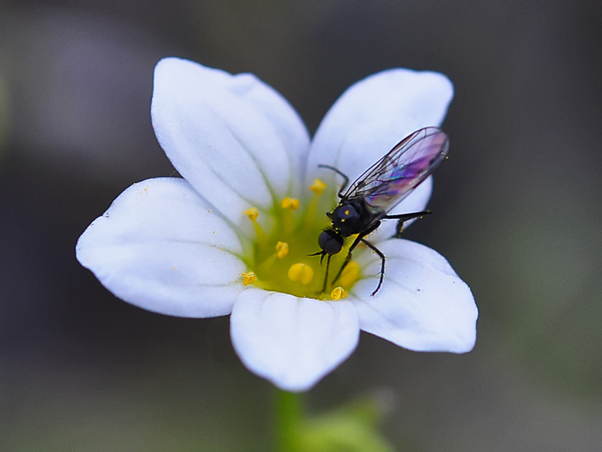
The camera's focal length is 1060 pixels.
Prompt: gripper aperture needed for the white flower at x=243, y=245, in m?
Response: 0.011

Prompt: Depth estimate for the white flower at x=243, y=245, please. [m]
Response: 0.036

Prompt: Camera-to-white petal at x=228, y=136 range, in m?
Response: 0.035

